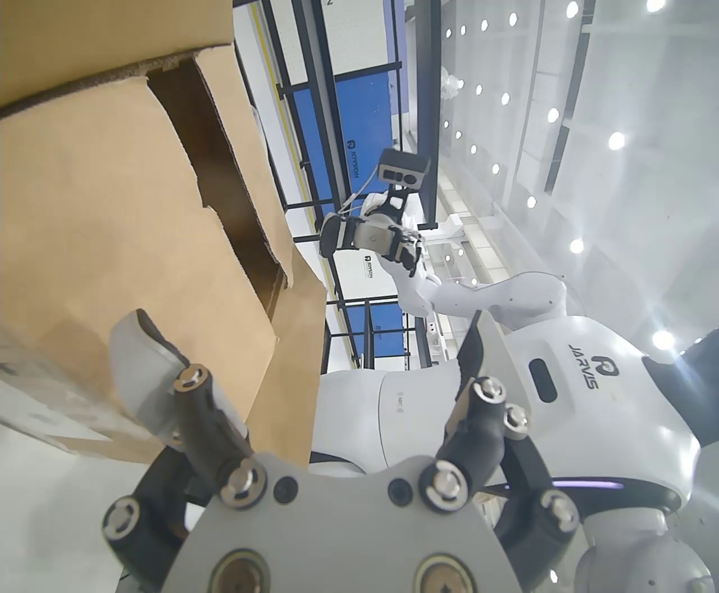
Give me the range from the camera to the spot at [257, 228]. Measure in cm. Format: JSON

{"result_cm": 38.8}

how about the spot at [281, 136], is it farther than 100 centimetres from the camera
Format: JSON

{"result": true}

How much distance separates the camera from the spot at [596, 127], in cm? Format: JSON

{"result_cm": 362.2}

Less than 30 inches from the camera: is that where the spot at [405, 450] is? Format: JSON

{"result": true}

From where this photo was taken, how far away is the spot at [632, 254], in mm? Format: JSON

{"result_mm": 3488}

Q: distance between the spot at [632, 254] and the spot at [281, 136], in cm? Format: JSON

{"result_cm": 482.7}

